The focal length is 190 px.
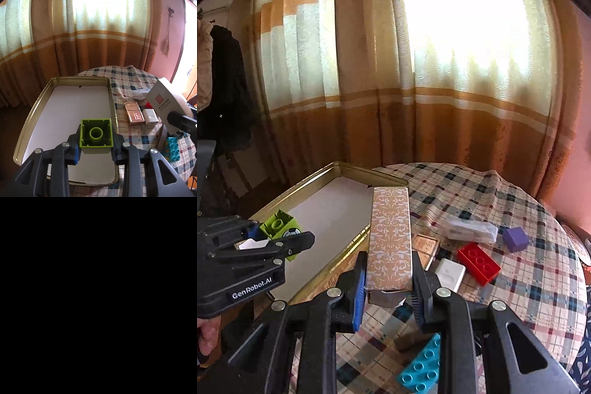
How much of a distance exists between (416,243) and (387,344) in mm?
151

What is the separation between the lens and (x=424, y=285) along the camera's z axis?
0.080 meters

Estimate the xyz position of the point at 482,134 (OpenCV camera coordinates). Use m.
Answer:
(0.334, -0.239, 0.618)

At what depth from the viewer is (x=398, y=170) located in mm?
465

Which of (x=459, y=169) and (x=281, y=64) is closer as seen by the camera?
(x=459, y=169)

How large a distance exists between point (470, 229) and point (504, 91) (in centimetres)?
52.3

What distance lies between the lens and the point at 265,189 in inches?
59.73

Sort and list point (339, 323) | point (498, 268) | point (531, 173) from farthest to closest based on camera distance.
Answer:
point (531, 173), point (498, 268), point (339, 323)

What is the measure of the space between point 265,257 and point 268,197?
164.5 centimetres

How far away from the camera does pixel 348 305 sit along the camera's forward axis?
0.228 ft

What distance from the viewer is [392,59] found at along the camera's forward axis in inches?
24.06

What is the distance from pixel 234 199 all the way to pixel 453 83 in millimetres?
1644

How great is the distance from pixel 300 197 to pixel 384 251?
31.4 centimetres

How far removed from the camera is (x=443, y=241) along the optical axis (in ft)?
0.953

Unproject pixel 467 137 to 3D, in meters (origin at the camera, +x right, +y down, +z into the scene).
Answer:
(0.280, -0.232, 0.650)

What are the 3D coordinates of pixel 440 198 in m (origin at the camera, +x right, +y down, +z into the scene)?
(0.097, 0.003, 0.381)

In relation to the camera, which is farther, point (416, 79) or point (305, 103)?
point (305, 103)

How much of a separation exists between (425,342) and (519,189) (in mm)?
408

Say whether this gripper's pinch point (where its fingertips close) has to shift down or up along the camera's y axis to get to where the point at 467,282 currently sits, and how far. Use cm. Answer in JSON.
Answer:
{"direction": "down", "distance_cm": 7.2}

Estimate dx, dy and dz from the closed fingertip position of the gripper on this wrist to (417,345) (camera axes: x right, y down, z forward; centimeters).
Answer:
(3.1, 10.9, 2.0)

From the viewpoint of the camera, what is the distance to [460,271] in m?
0.219

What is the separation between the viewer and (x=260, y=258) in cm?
11.0

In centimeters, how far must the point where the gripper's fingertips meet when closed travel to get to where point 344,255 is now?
10.3

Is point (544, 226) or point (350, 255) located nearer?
point (350, 255)

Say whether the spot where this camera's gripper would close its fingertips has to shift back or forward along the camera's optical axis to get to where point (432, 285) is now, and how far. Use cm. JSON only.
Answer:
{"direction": "back", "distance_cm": 4.4}

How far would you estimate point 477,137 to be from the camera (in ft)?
2.102

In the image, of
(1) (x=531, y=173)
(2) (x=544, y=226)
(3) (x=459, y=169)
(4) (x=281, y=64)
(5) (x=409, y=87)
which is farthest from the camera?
(4) (x=281, y=64)
